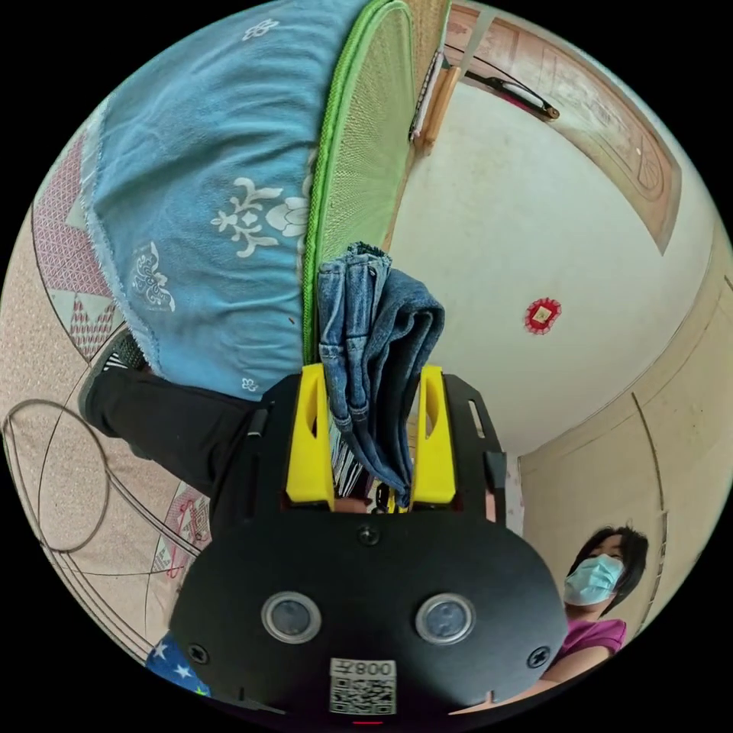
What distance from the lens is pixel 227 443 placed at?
40.3 centimetres

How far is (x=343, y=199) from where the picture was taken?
0.921 ft
